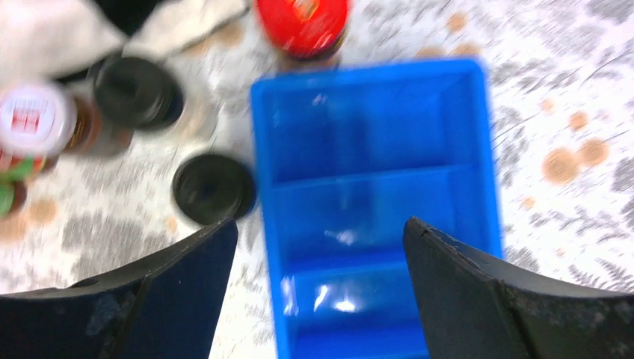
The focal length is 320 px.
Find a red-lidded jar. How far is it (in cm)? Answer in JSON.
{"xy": [302, 22], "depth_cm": 21.5}
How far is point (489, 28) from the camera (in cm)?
35.2
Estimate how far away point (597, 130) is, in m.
0.35
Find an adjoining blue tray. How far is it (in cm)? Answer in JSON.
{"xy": [373, 141], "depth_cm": 35.0}
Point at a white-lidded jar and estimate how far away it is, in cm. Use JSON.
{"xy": [38, 110], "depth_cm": 25.5}
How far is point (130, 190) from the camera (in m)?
0.35
